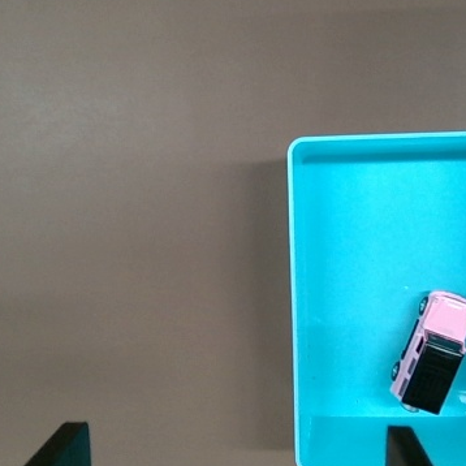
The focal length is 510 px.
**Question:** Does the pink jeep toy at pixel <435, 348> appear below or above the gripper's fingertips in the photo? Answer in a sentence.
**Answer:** The pink jeep toy at pixel <435, 348> appears above the gripper's fingertips in the photo.

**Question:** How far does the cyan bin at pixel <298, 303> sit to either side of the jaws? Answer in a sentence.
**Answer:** For the fingers to line up with the cyan bin at pixel <298, 303>, the hand should shift 34 mm to the right.

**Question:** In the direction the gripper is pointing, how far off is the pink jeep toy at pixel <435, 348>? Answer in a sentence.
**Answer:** The forward offset of the pink jeep toy at pixel <435, 348> from the gripper's fingertips along the approach axis is 312 mm.

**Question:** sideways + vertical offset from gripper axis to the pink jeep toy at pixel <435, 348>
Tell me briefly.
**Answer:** Shift 166 mm to the right and 68 mm down.

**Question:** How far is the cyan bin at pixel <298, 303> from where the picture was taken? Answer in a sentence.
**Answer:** The camera sees the cyan bin at pixel <298, 303> at a depth of 456 mm.

